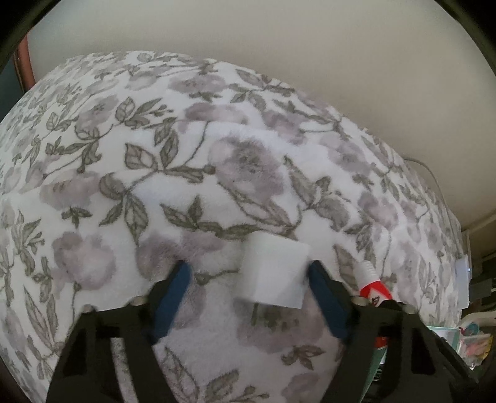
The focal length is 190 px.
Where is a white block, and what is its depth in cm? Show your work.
Location: (274, 263)
Endpoints: (241, 263), (305, 275)
Size in pixels = sqrt((305 - 241)^2 + (275 - 263)^2) = 65 px
True size ≈ 4.0 cm
Depth = focal length * true size / size in pixels = 190 * 4.0 / 65 = 11.7 cm
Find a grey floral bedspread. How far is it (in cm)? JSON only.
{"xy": [136, 161], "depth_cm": 14.3}
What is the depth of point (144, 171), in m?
0.13
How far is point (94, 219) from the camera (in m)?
0.12
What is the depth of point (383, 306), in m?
0.09
